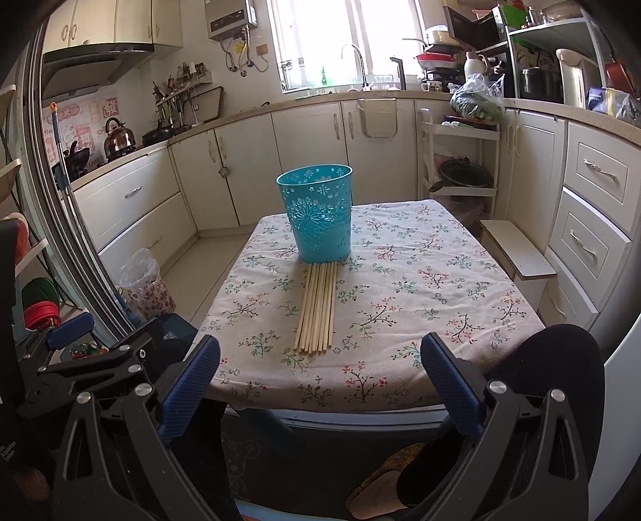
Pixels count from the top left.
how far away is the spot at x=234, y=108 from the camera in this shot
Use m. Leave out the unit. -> 1.442
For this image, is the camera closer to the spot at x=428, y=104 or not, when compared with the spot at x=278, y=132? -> Yes
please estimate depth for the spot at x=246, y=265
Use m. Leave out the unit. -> 0.455
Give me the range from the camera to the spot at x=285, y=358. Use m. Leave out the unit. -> 0.271
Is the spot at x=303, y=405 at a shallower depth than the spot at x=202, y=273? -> Yes
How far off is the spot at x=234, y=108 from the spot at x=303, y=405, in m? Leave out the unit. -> 1.883
